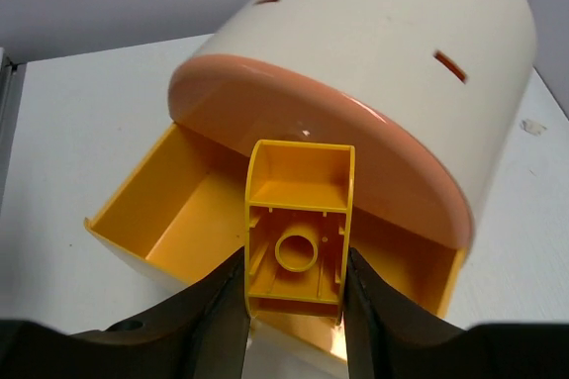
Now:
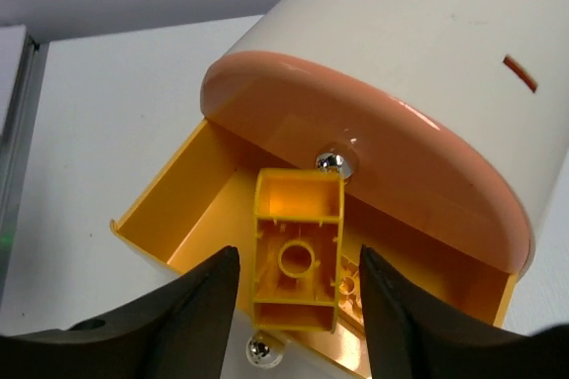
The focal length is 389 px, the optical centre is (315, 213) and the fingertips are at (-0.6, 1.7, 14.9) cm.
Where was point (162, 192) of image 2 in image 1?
[136, 191]
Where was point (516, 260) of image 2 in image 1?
[460, 237]
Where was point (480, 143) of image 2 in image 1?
[418, 131]
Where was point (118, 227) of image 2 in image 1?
[92, 224]
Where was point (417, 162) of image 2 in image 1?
[370, 154]
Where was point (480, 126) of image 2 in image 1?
[417, 115]
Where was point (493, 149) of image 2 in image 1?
[430, 136]
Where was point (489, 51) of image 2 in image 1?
[422, 48]
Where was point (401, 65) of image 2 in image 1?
[348, 65]
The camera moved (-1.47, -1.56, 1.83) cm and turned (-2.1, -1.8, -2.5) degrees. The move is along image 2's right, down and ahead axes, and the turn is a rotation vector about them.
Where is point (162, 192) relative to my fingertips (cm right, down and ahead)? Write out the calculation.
Same point in image 1: (136, 191)
Lens distortion: small
Without the rotation = (136, 191) rotated by (2.1, 1.8, 2.5) degrees = (151, 170)
Parallax in y = 170 − 192 = -22 px
Pixels from centre = 170 − 213 = -43 px
Depth = (focal length × move down − pixels from centre × move ahead) ÷ parallax = (389 × (-1.56) − (-43) × 1.83) ÷ (-22) = (-606.84 − (-78.69)) ÷ (-22) = -528.15 ÷ (-22) = 24.0 cm
Right of the camera = (x − centre x) × depth ÷ focal length = (162 − 315) × 24.0 ÷ 389 = -9.4 cm
Down from the camera = (y − centre y) × depth ÷ focal length = (192 − 213) × 24.0 ÷ 389 = -1.3 cm
Offset = (right, down, depth) − fingertips = (-9.4, -1.3, 24.0) − (-0.6, 1.7, 14.9) = (-8.8, -3.0, 9.1) cm
Is that point where the fingertips would close? no
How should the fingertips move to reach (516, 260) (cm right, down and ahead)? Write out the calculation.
Same point in image 1: (460, 237)
Lens distortion: small
Without the rotation = (460, 237) rotated by (2.1, 1.8, 2.5) degrees = (473, 230)
Parallax in x = 473 − 516 = -43 px
Pixels from centre = 473 − 315 = 158 px
Depth = (focal length × move right − pixels from centre × move ahead) ÷ parallax = (389 × (-1.47) − 158 × 1.83) ÷ (-43) = (-571.83 − 289.14) ÷ (-43) = -860.97 ÷ (-43) = 20.0 cm
Right of the camera = (x − centre x) × depth ÷ focal length = (516 − 315) × 20.0 ÷ 389 = 10.3 cm
Down from the camera = (y − centre y) × depth ÷ focal length = (260 − 213) × 20.0 ÷ 389 = 2.4 cm
Offset = (right, down, depth) − fingertips = (10.3, 2.4, 20.0) − (-0.6, 1.7, 14.9) = (10.9, 0.7, 5.1) cm
Is that point where the fingertips would close? no
